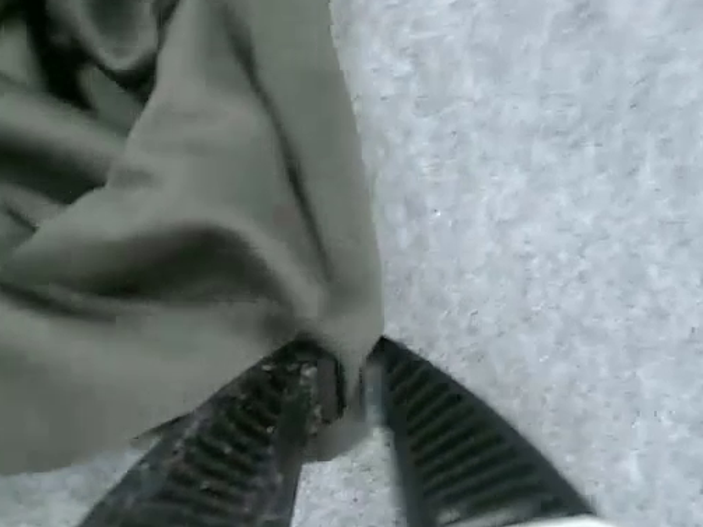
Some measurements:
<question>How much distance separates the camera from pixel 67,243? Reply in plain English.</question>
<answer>Looking through the camera, pixel 67,243 is about 0.167 meters away.</answer>
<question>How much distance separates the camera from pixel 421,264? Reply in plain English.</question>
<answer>Looking through the camera, pixel 421,264 is about 0.228 meters away.</answer>
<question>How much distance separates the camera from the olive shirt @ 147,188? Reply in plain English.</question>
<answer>Looking through the camera, the olive shirt @ 147,188 is about 0.168 meters away.</answer>
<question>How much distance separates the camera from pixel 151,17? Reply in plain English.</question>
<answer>Looking through the camera, pixel 151,17 is about 0.178 meters away.</answer>
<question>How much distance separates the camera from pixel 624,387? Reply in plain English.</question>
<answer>Looking through the camera, pixel 624,387 is about 0.270 meters away.</answer>
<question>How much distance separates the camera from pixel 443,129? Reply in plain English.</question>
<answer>Looking through the camera, pixel 443,129 is about 0.227 meters away.</answer>
